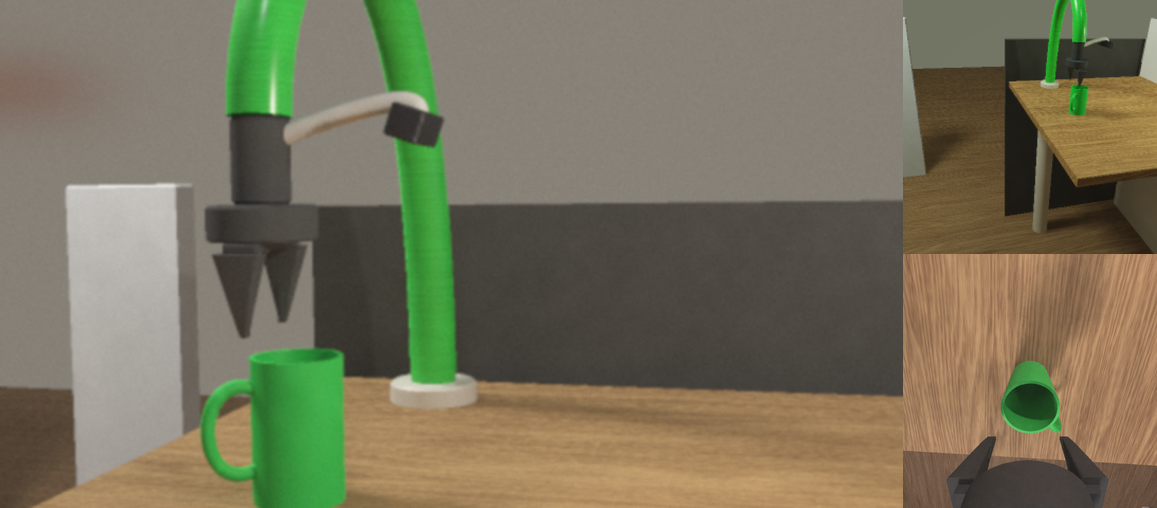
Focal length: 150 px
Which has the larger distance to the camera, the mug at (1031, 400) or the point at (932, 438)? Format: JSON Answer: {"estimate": "point at (932, 438)"}
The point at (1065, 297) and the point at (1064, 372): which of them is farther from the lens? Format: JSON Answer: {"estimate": "point at (1064, 372)"}
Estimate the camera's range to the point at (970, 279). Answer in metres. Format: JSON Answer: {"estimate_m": 0.213}
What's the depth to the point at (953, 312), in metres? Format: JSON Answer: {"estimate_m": 0.227}
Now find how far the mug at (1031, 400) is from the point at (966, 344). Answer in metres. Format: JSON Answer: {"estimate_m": 0.140}
